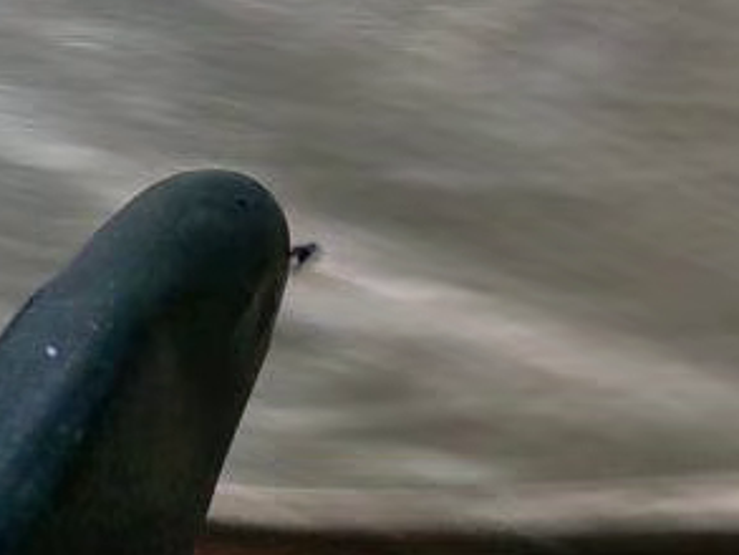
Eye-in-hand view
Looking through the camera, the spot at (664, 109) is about 23cm away.
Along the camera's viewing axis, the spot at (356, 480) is 31cm out.
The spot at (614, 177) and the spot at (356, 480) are 12cm apart.
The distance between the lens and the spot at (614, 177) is 24cm.
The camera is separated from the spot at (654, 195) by 24cm.
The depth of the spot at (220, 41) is 25cm.
